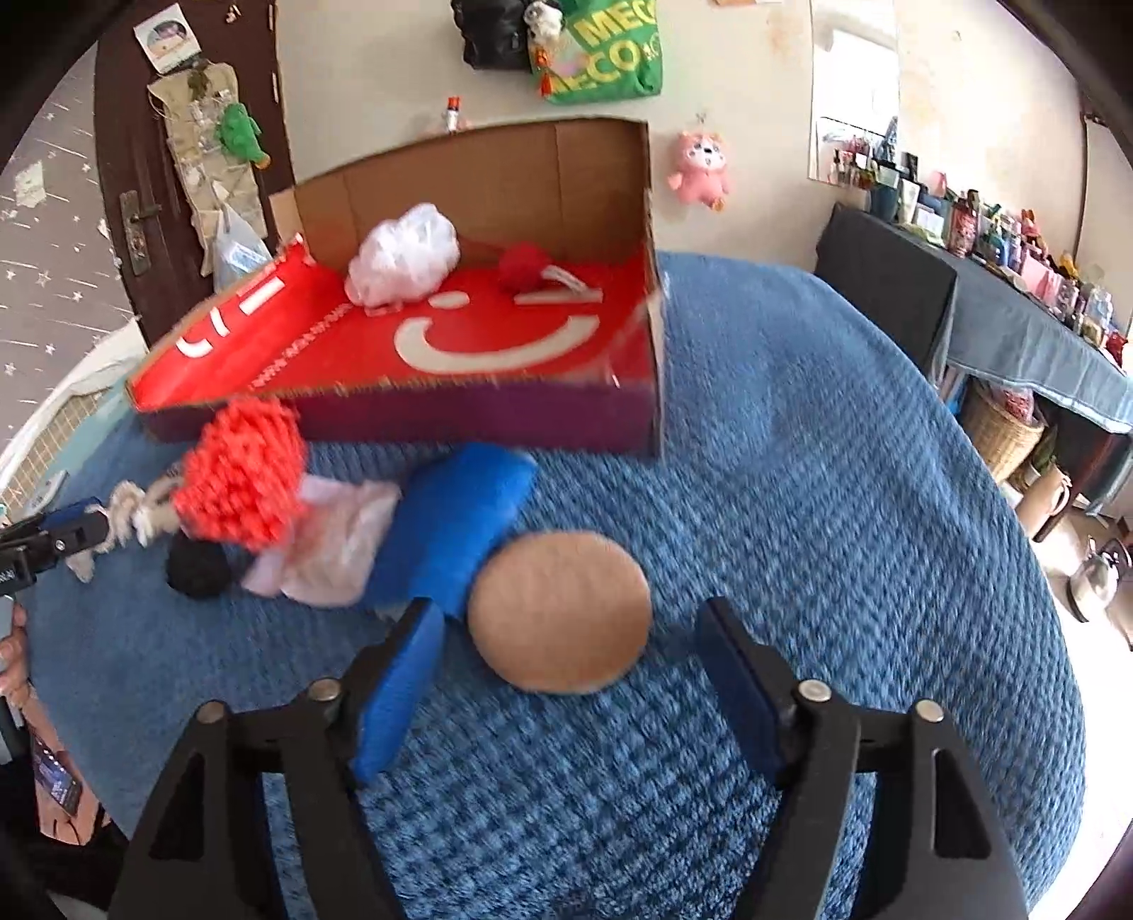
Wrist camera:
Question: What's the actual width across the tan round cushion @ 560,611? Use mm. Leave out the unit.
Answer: 52

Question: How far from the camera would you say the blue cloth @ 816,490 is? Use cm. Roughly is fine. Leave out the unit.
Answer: 16

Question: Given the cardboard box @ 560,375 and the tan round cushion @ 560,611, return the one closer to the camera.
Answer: tan round cushion

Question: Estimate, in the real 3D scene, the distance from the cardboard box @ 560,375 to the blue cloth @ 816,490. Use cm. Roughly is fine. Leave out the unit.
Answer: 11

